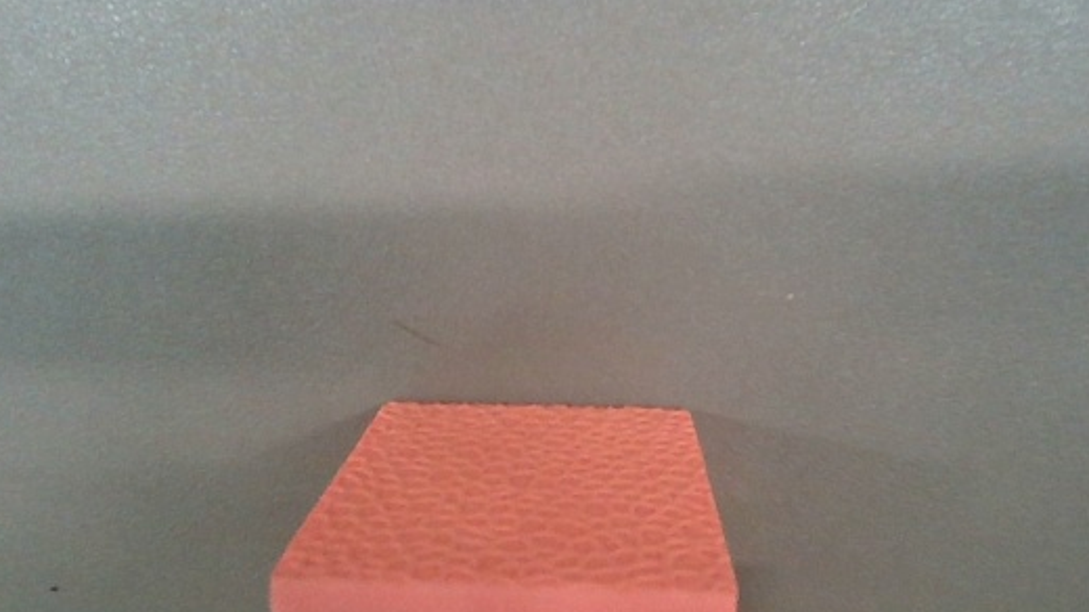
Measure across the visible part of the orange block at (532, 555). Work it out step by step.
Real span ~ 5.9 cm
Edges: (288, 548), (732, 562)
Span in pixels = sqrt((732 - 288)**2 + (562 - 548)**2) = 444 px
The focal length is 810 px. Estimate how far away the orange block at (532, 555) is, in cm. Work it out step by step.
Depth = focal length * real span / span in pixels = 810 * 5.9 / 444 = 10.8 cm
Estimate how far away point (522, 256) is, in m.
0.148
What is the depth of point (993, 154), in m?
0.141
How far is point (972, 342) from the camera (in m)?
0.150
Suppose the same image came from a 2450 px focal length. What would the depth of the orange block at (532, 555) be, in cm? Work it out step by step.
Depth = focal length * real span / span in pixels = 2450 * 5.9 / 444 = 32.6 cm
